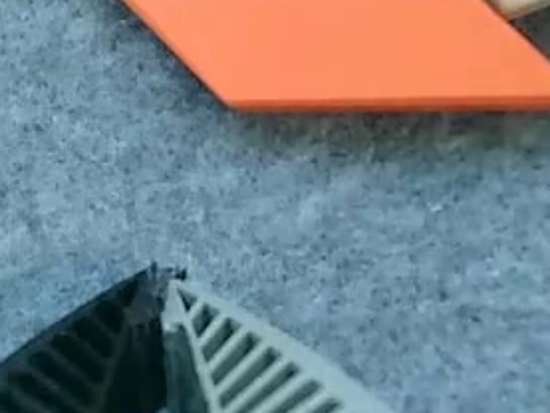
In this picture, how far from the camera is the orange parallelogram at 330,18? Give it in cm.

12.4

In this picture, how far from the camera is the spot at 521,366? Give it in cm.

13.0

In this picture, how far from the camera is the spot at 489,104? Give it in cm.

12.2

In this picture, how far from the camera is the spot at 354,94? Give it in cm.

12.4

In this picture, how far from the camera is the spot at 467,26? Give it in cm.

12.1

In this picture, how far from the camera is the spot at 481,62? Give it in cm.

12.1

